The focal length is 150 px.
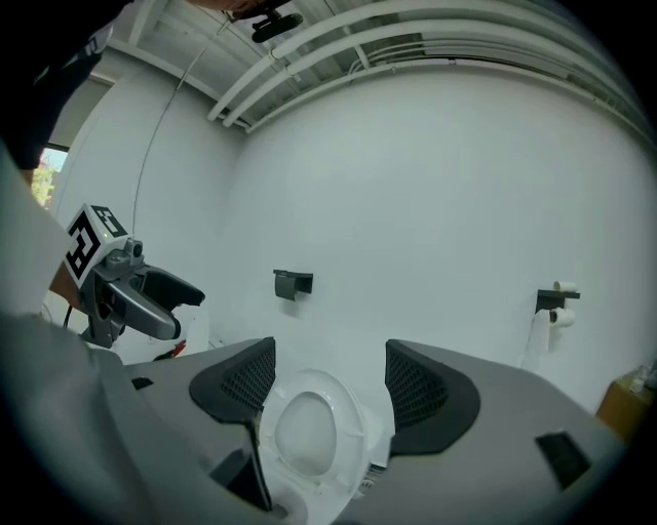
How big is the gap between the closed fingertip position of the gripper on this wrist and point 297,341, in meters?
0.75

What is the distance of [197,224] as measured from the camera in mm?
1136

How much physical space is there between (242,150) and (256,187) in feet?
2.81

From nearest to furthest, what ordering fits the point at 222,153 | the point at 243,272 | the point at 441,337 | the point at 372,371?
the point at 441,337, the point at 372,371, the point at 243,272, the point at 222,153

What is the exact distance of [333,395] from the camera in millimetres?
347

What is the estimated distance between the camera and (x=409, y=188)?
0.57 meters

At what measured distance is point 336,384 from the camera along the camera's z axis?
363mm

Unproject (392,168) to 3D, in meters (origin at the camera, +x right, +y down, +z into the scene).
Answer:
(0.288, -0.446, 0.611)

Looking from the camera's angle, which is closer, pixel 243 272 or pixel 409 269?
pixel 409 269

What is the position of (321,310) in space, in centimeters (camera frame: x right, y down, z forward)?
(-3.8, 20.8, 70.3)

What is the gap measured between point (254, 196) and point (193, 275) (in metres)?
0.90

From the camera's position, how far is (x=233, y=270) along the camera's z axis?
1.10 metres

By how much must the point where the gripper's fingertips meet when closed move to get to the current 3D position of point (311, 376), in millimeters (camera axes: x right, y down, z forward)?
(-47, 277, 293)

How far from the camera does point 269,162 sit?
106.2 centimetres

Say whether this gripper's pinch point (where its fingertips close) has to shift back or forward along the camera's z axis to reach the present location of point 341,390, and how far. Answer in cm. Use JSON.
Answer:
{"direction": "forward", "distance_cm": 24.4}

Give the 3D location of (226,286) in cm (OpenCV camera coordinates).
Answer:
(-86.2, 17.4, 114.0)

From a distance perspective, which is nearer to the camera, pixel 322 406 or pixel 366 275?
pixel 322 406

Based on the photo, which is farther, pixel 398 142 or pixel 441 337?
pixel 398 142

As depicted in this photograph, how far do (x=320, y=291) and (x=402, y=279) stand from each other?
0.37 m

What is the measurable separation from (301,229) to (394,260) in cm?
50.5

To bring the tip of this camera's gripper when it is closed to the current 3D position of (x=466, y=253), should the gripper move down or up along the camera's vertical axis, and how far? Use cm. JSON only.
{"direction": "up", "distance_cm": 9.7}

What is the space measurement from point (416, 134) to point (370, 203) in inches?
17.67

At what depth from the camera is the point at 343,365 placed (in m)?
0.62

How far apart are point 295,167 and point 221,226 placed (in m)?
0.97

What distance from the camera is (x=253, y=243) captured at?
1.01 metres

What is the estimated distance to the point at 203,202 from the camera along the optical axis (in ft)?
3.81

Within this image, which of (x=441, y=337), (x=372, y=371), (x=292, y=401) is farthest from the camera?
(x=372, y=371)
